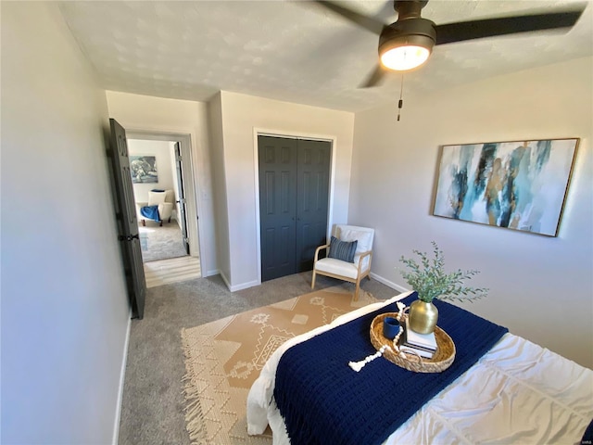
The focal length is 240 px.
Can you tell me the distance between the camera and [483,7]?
1.29 m

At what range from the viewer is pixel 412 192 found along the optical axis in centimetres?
292

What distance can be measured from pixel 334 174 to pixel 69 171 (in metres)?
3.02

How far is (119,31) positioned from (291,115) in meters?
1.94

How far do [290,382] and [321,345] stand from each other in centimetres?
25

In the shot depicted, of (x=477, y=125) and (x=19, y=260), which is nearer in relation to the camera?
(x=19, y=260)

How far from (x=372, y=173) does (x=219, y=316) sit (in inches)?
107

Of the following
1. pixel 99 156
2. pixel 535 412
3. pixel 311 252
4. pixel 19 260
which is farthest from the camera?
pixel 311 252

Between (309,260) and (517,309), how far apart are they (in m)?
2.44

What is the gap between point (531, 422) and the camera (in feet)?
3.18

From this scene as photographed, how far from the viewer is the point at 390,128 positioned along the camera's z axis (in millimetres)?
3098

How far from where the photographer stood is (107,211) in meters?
2.02

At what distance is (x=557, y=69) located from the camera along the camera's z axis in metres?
1.85

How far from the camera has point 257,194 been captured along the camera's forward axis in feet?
10.2

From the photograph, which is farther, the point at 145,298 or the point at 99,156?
the point at 145,298

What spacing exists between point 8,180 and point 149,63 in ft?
5.91

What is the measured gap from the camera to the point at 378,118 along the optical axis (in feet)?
10.6

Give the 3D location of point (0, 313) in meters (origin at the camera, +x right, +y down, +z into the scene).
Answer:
(-0.71, 0.22, 0.58)

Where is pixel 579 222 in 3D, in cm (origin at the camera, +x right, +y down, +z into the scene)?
(214, 0, 181)

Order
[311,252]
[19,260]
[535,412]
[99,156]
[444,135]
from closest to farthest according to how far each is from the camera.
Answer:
1. [19,260]
2. [535,412]
3. [99,156]
4. [444,135]
5. [311,252]

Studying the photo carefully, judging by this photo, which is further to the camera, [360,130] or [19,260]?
[360,130]

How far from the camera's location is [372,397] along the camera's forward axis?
1.03 metres

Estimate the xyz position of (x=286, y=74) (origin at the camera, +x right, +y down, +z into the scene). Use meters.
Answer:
(-0.09, -1.35, 2.18)
